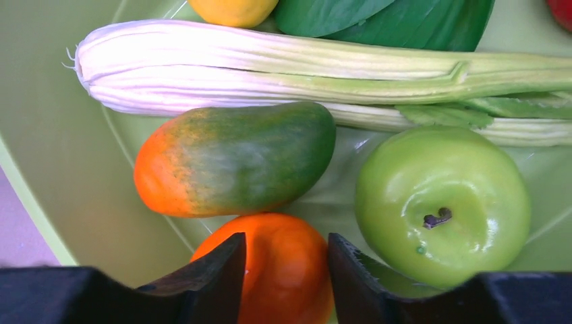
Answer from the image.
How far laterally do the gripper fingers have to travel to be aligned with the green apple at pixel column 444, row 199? 70 mm right or so.
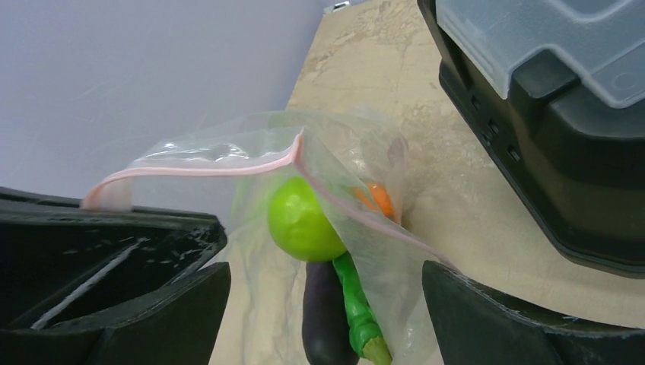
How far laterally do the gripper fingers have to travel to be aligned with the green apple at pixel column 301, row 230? 18 mm left or so.
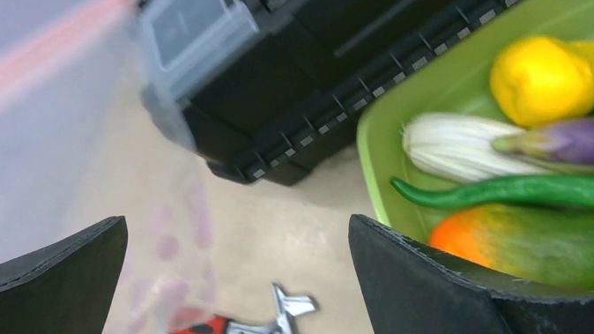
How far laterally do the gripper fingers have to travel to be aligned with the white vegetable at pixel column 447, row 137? 180 mm right or so.
